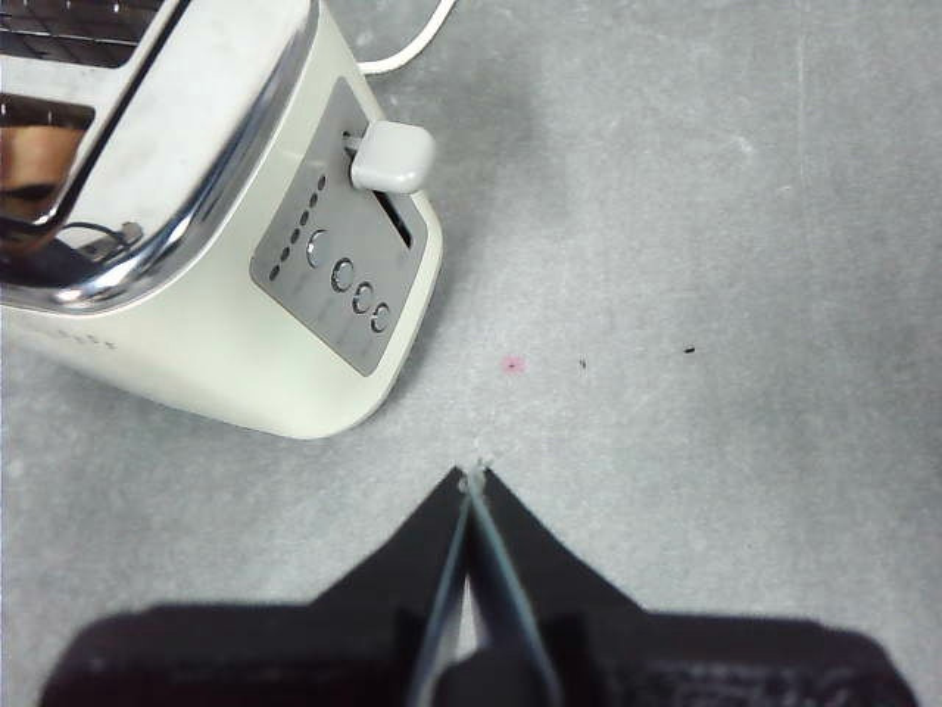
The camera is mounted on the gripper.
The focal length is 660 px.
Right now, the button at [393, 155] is 0.151 m from the gripper tips.
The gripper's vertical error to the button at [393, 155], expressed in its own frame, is 0.051 m up.
